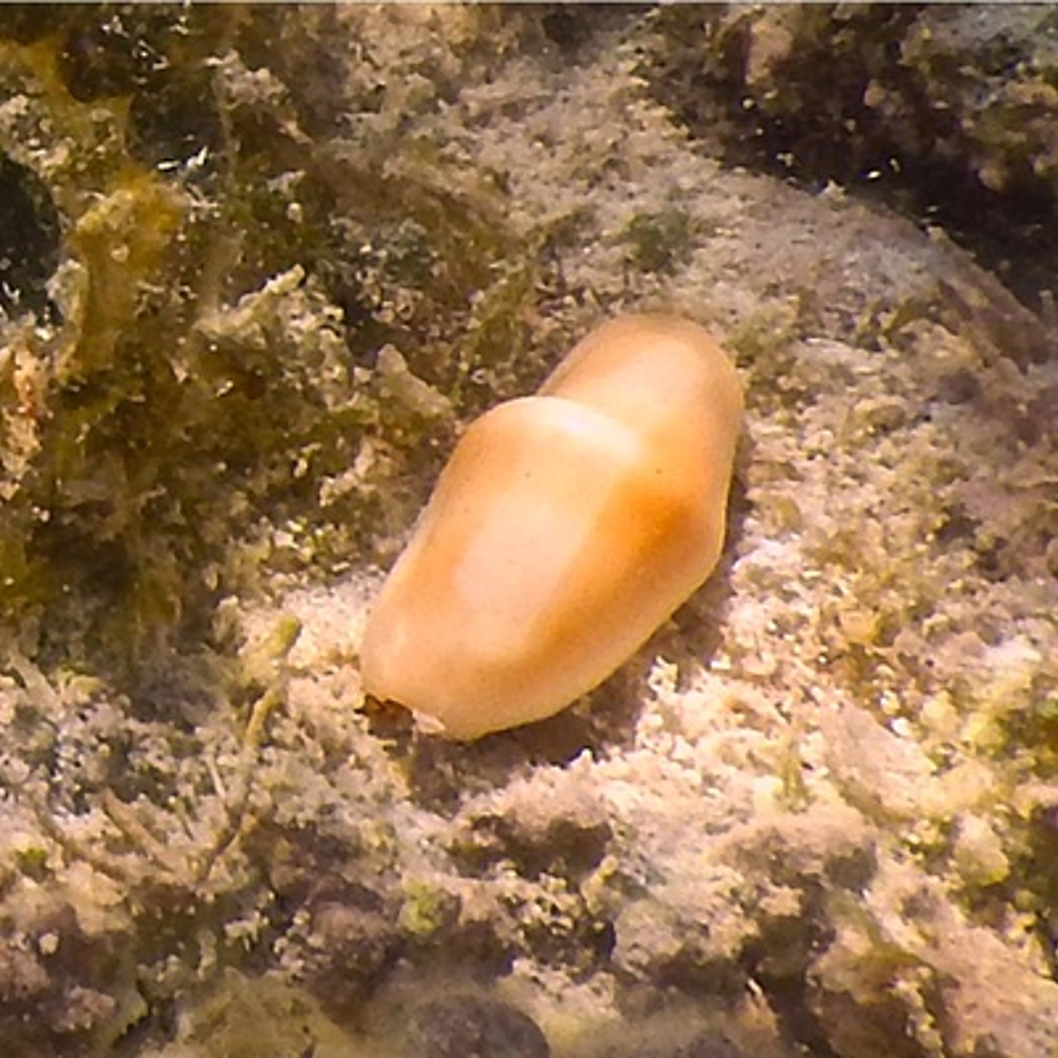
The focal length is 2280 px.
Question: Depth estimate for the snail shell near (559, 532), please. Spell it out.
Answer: twelve centimetres

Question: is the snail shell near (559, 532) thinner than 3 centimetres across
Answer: yes

